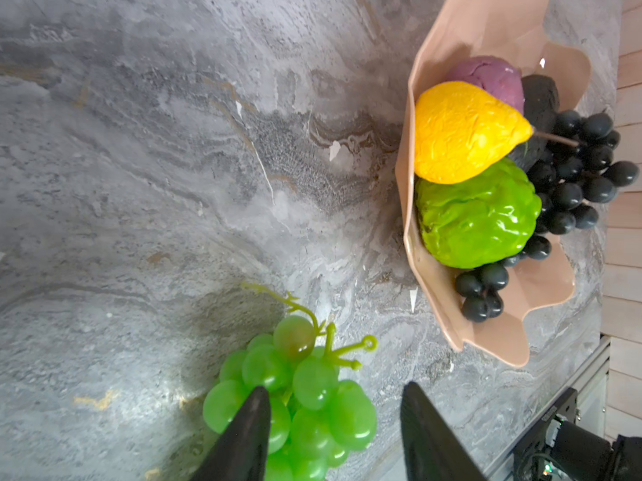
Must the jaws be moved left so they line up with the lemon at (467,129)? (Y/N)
N
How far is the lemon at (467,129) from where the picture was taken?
145 mm
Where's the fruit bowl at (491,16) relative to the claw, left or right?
Right
